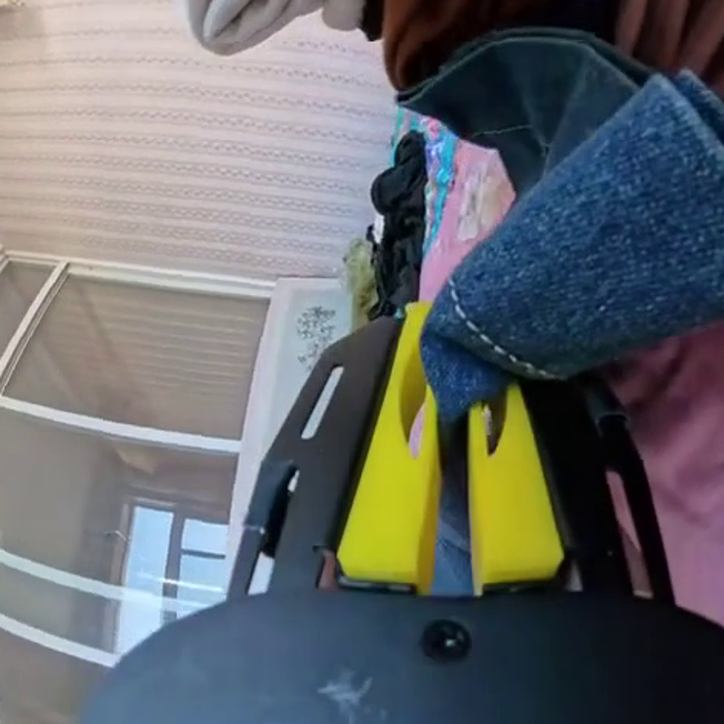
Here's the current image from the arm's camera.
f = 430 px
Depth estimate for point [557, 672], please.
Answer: 0.042 metres
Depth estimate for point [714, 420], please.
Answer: 0.139 metres
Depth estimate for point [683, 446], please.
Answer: 0.156 metres
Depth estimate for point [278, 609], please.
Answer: 0.055 metres
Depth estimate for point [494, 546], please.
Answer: 0.064 metres
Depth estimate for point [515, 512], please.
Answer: 0.067 metres
